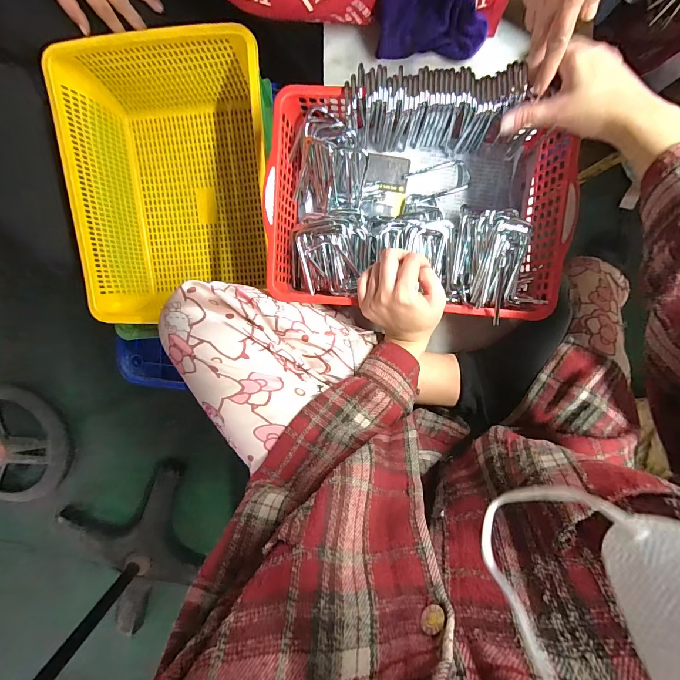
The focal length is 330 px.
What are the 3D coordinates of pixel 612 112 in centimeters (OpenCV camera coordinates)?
(26.1, -21.8, 32.0)

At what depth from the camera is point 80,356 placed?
41.95 inches

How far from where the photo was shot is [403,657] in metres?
0.19

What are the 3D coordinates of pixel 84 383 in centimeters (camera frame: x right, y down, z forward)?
(-84.8, 14.5, 110.8)

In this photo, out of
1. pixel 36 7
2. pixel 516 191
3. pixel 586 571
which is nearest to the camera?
pixel 586 571

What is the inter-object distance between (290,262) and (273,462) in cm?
27.2

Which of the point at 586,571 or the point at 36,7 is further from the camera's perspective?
the point at 36,7

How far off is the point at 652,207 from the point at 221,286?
0.46 m

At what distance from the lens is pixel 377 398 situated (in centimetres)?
38.9

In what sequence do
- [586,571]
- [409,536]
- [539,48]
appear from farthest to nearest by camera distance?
[539,48]
[409,536]
[586,571]

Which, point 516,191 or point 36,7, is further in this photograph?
point 36,7

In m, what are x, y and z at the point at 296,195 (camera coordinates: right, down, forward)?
(-0.063, -0.206, 0.478)

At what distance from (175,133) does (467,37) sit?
491 millimetres

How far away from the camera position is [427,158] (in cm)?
48.5

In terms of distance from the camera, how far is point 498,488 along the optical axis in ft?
0.95

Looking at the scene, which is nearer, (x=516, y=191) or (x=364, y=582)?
(x=364, y=582)

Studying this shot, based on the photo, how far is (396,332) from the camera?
41.2 centimetres

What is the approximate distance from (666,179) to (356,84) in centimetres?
32.9

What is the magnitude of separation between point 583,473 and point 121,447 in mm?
1332

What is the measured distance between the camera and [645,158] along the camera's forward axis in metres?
0.31

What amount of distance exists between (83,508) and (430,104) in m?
1.58

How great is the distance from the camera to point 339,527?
24.5cm

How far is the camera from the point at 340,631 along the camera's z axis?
0.653 feet
